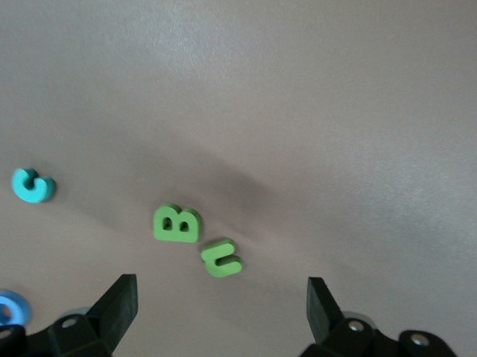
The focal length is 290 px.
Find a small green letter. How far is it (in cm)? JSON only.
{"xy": [176, 224], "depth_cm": 19.8}
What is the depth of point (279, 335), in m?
0.22
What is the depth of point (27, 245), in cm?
21.9
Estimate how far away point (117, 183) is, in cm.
20.3
